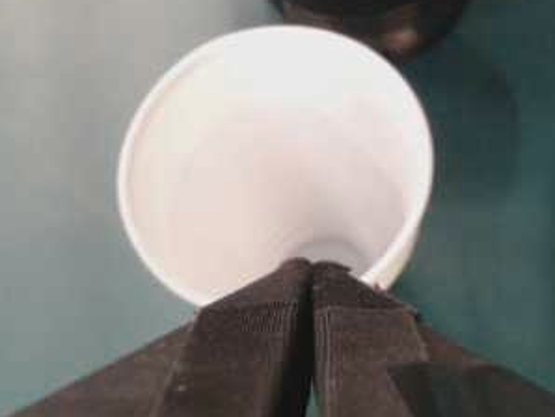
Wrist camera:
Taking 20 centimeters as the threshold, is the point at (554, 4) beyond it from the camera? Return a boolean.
true

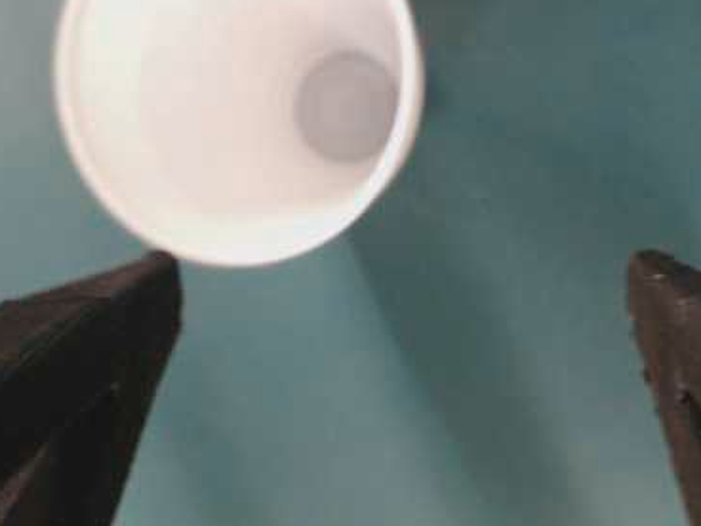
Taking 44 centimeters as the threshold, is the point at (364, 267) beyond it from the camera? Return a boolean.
false

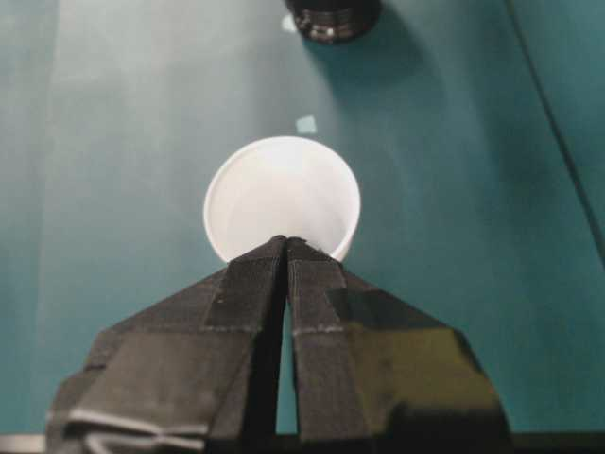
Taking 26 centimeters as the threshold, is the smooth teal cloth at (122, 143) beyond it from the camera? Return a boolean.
true

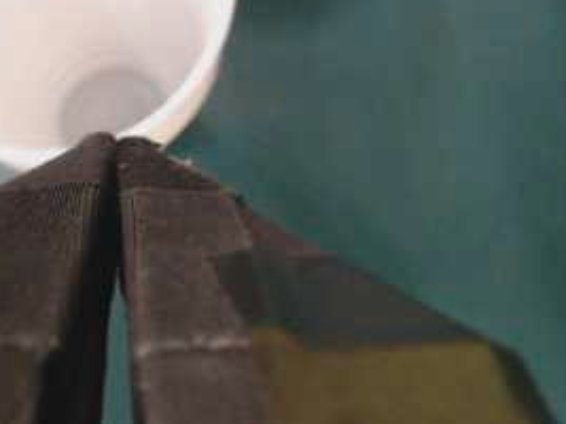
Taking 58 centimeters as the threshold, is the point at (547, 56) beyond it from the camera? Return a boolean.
false

